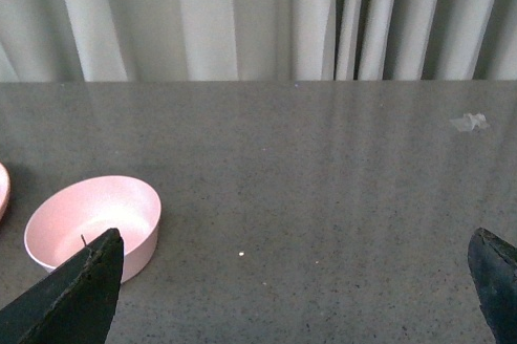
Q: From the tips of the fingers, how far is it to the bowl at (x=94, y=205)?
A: The fingertips are 37 cm from the bowl at (x=94, y=205).
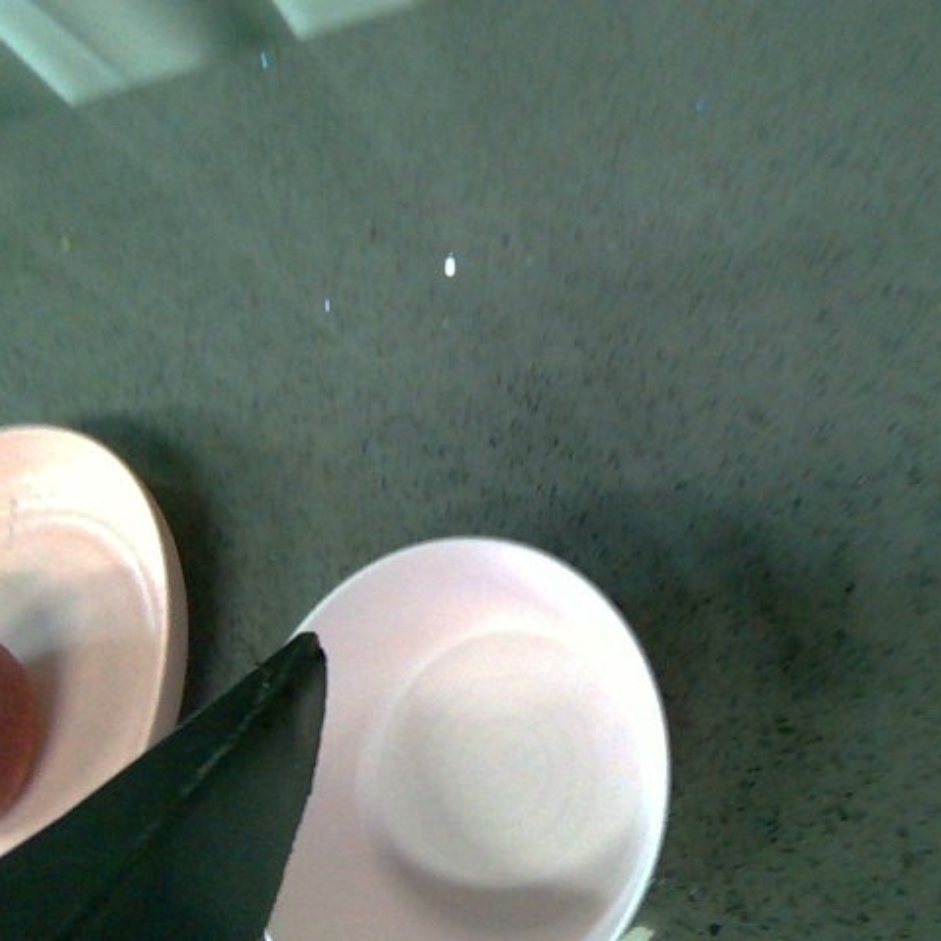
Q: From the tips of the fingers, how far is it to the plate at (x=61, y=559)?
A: The fingertips are 31 cm from the plate at (x=61, y=559).
